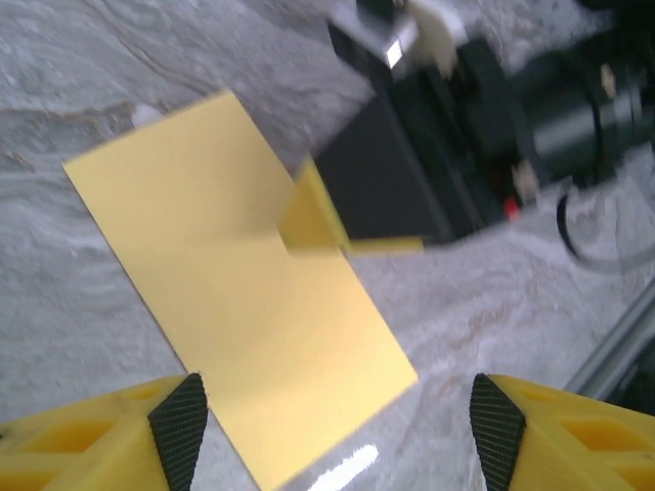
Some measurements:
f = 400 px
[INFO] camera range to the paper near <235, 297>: 21.9 centimetres
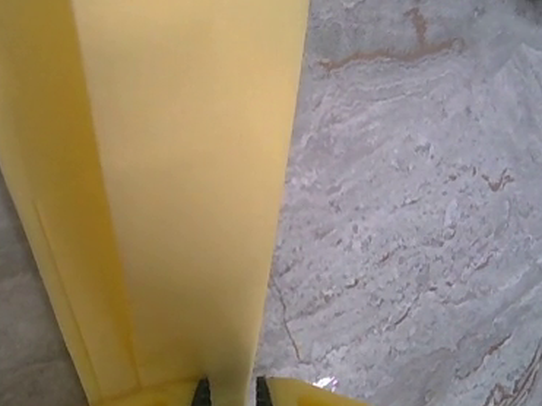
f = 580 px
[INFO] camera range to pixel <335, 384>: 12.0 centimetres
